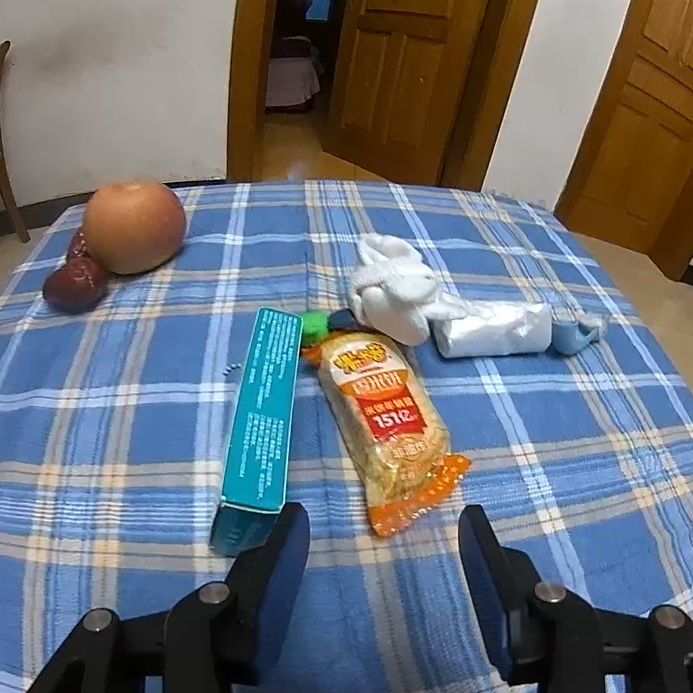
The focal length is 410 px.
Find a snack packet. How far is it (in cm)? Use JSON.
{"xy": [391, 428], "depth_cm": 17.3}
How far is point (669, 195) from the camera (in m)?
1.641
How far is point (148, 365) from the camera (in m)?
0.196
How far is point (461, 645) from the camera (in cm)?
13.9
